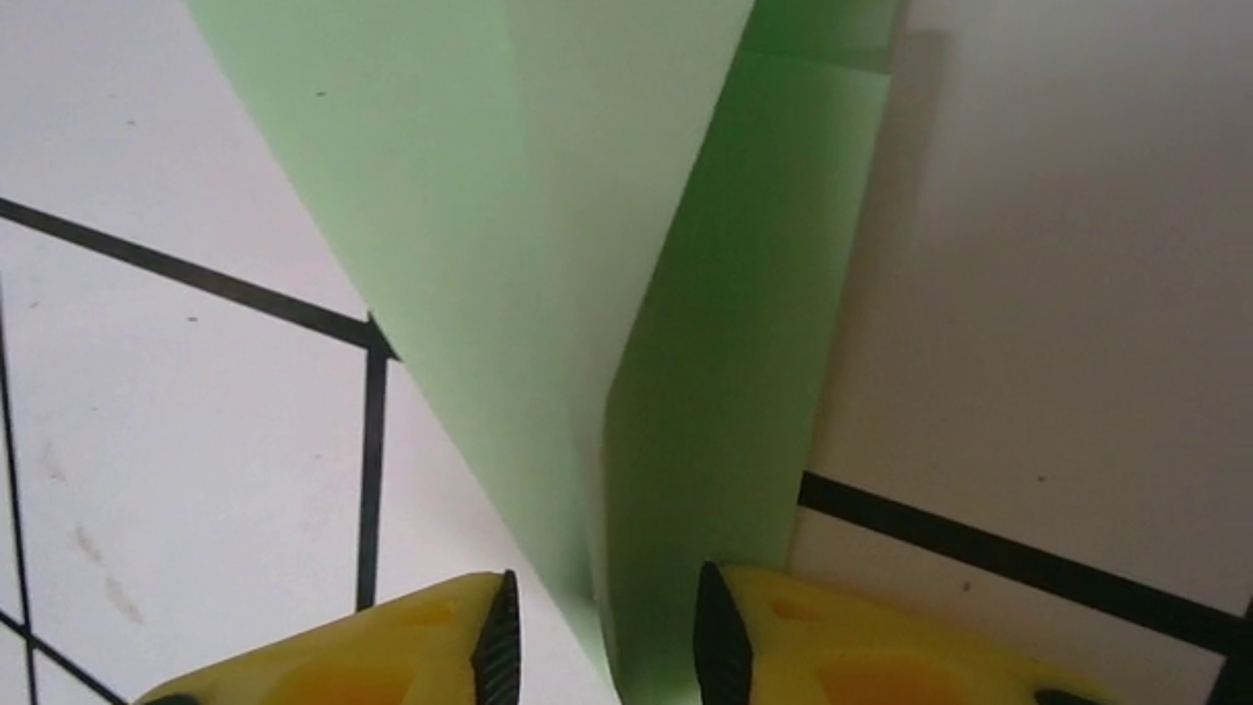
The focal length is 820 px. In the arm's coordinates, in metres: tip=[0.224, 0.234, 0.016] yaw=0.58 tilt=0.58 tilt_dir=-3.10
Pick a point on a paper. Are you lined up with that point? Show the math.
Paper: pixel (553, 118)
Where the gripper would land: (634, 589)
Gap right in the picture ≈ -0.009 m
Gap up in the picture ≈ 0.056 m
Picture right, in the arm's axes = (cos(yaw), sin(yaw)) = (cos(0.58), sin(0.58)) = (0.836, 0.548)
Picture up, in the arm's axes = (-sin(yaw), cos(yaw)) = (-0.548, 0.836)
Move = gap right × picture right + gap up × picture up = -0.009 × (0.836, 0.548) + 0.056 × (-0.548, 0.836) = (-0.038, 0.042) m
Goal = tip + move = (0.224, 0.234) + (-0.038, 0.042) = (0.186, 0.276) m
Length of the move = √((-0.038)² + 0.042²) = 0.057 m
Lined up (within 0.02 m)? 0.057 ≥ 0.02, so no
